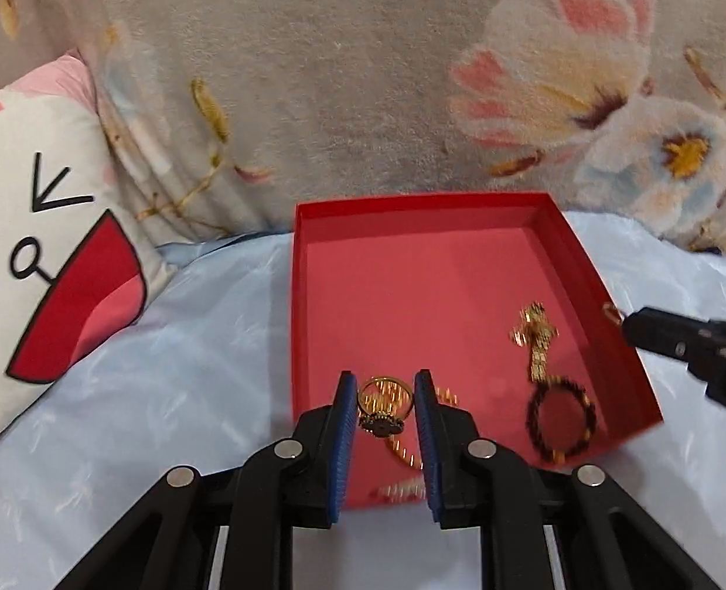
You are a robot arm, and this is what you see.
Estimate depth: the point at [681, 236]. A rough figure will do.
13 inches.
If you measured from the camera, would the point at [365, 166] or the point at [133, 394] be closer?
The point at [133, 394].
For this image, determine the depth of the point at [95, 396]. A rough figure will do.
10 inches.
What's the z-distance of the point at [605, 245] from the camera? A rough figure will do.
12 inches.
